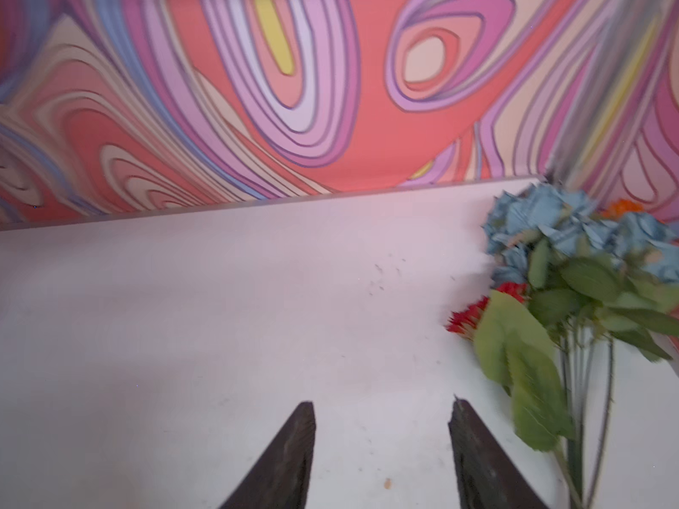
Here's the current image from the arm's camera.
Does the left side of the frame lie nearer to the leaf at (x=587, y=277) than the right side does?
no
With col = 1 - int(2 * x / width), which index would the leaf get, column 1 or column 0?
column 0
